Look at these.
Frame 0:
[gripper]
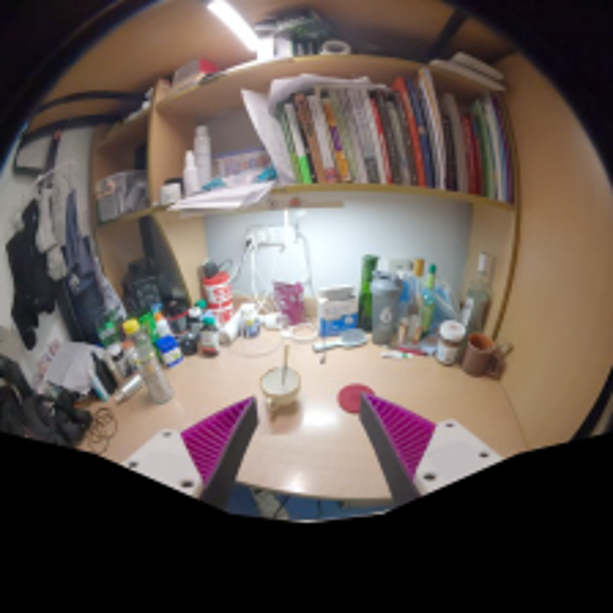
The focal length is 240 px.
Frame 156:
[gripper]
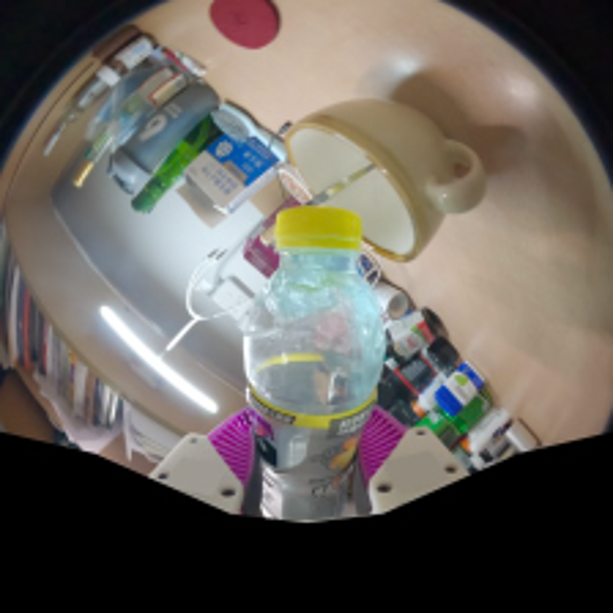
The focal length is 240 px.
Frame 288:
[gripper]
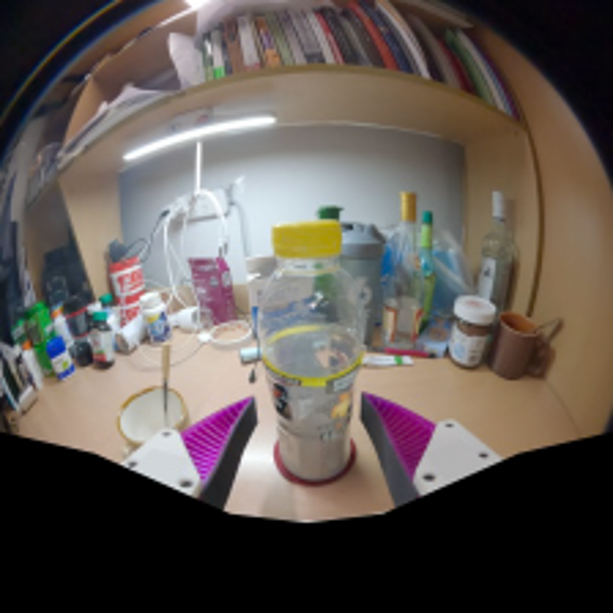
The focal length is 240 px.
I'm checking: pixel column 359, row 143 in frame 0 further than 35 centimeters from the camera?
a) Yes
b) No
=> a) Yes
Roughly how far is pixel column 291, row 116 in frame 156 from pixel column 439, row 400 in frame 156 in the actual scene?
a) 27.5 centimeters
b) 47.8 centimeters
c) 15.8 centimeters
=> b) 47.8 centimeters
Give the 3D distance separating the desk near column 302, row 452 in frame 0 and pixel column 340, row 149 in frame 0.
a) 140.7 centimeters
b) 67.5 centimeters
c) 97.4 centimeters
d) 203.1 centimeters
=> b) 67.5 centimeters
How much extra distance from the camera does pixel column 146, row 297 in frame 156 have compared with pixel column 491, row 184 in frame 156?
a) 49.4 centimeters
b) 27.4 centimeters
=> a) 49.4 centimeters
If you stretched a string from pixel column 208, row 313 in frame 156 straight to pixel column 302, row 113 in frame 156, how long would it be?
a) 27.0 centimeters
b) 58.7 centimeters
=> b) 58.7 centimeters
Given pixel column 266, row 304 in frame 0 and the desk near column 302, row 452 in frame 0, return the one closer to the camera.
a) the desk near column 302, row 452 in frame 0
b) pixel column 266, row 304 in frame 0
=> a) the desk near column 302, row 452 in frame 0
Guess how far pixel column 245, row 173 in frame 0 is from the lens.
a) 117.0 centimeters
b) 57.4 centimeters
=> b) 57.4 centimeters
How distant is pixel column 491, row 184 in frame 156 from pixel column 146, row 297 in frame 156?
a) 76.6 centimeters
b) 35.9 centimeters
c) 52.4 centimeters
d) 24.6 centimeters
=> a) 76.6 centimeters
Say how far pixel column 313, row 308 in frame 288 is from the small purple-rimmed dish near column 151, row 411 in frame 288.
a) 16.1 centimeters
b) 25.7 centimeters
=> b) 25.7 centimeters
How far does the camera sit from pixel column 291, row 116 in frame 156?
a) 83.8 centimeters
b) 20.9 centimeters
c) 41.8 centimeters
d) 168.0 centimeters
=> b) 20.9 centimeters
